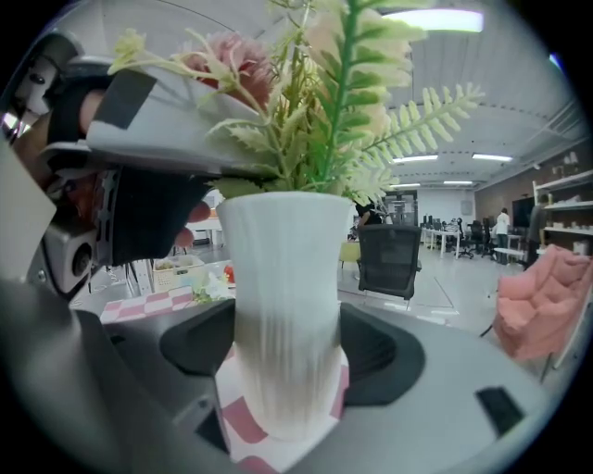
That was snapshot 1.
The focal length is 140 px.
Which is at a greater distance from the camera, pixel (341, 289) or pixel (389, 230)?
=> pixel (341, 289)
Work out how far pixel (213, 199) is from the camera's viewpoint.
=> 625.4 cm
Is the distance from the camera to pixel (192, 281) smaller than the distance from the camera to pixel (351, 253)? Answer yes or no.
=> yes
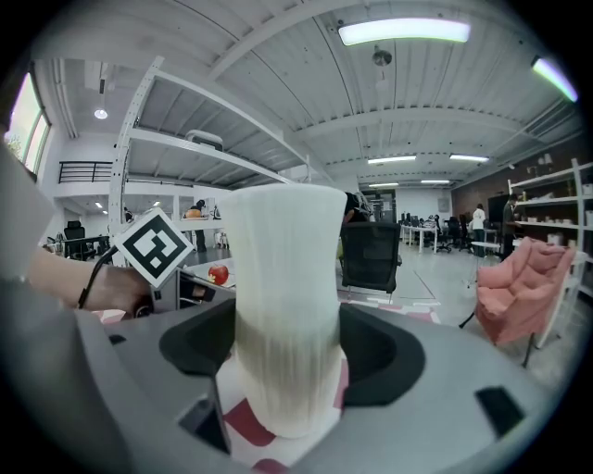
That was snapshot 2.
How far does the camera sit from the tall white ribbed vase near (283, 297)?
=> 5.9 cm
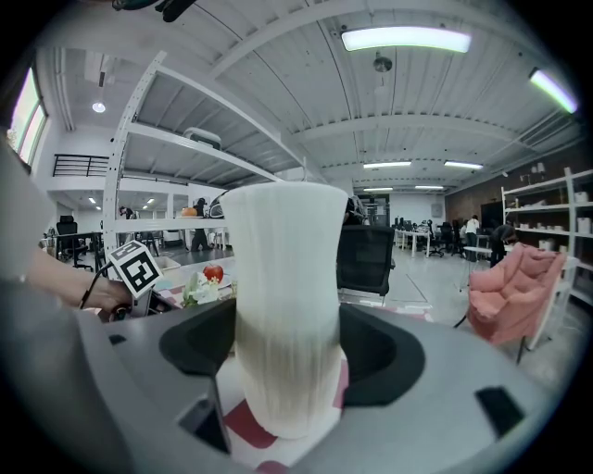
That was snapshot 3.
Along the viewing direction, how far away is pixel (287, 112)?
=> 188.3 cm
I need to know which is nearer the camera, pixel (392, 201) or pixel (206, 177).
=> pixel (206, 177)
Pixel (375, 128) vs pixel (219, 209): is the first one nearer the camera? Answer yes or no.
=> no
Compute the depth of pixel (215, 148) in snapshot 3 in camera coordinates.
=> 85.2 cm
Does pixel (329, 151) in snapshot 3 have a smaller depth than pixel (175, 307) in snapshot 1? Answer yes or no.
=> no
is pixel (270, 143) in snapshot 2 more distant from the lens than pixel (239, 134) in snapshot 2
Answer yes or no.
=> yes
